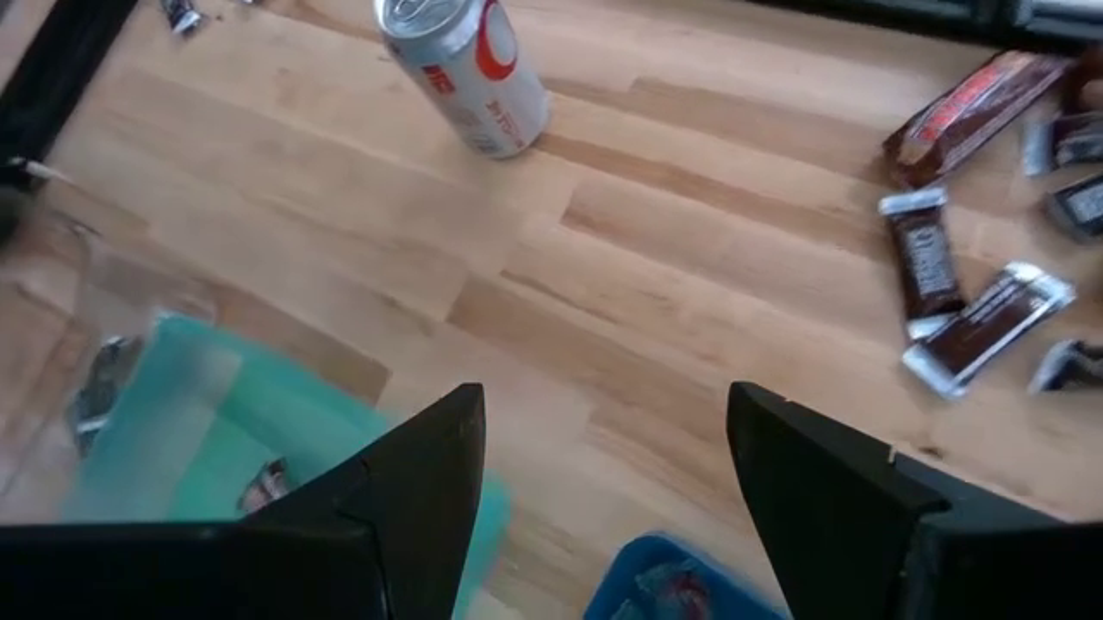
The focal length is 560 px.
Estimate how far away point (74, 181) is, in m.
0.51
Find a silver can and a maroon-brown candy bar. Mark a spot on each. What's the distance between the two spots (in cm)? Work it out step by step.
Silver can: at (450, 37), depth: about 27.9 cm
Maroon-brown candy bar: at (952, 128), depth: about 29.1 cm
Difference in the image plane: about 26.5 cm
Depth difference = 29.1 - 27.9 = 1.2 cm
Straight-line distance = sqrt(difference in the image plane^2 + depth difference^2) = sqrt(26.5^2 + 1.2^2) = 26.5 cm
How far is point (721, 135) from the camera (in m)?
0.35
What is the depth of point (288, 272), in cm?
41.9
